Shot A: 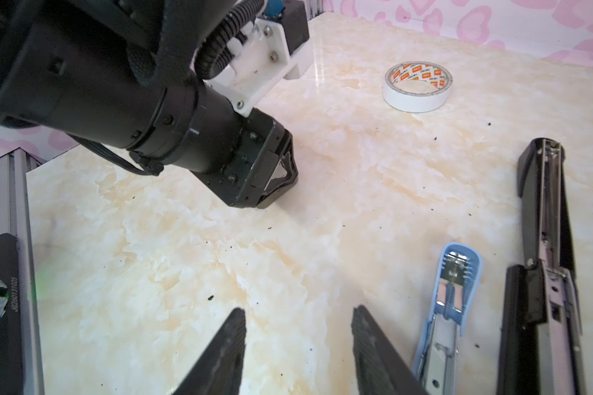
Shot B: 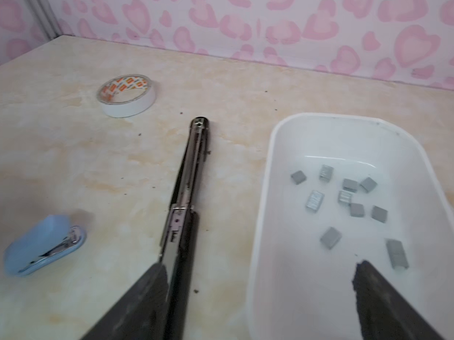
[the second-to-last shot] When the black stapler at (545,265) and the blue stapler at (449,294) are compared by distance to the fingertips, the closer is the blue stapler.
